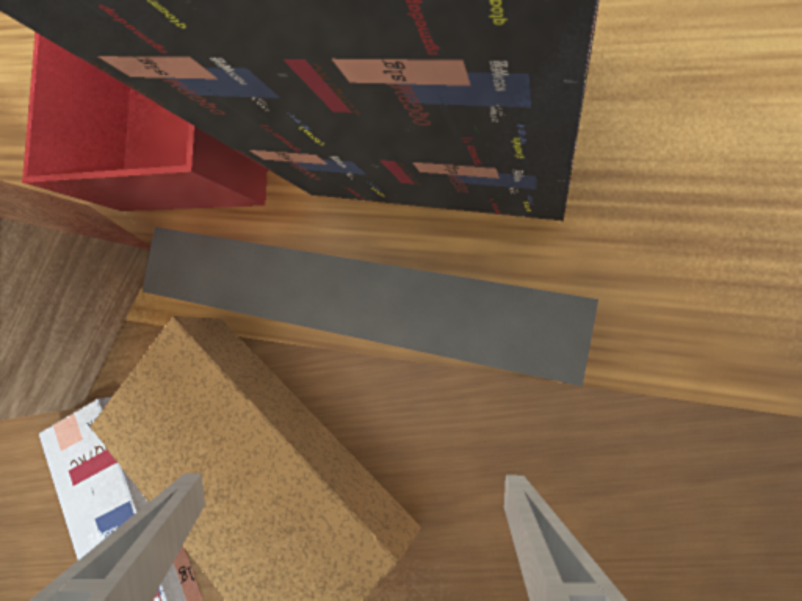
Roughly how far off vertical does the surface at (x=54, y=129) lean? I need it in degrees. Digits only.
0

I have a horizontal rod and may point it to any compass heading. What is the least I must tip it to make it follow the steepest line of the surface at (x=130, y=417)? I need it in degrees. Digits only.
0

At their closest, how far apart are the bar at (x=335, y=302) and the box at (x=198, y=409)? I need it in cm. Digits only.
0.5

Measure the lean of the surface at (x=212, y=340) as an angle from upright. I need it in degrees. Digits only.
0

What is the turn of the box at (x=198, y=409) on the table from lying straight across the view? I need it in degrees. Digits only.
41

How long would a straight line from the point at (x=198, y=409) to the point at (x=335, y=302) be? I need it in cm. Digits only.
6.9

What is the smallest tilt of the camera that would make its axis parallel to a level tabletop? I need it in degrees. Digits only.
73

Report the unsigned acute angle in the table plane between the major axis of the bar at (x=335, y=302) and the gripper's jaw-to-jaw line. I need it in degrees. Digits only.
11

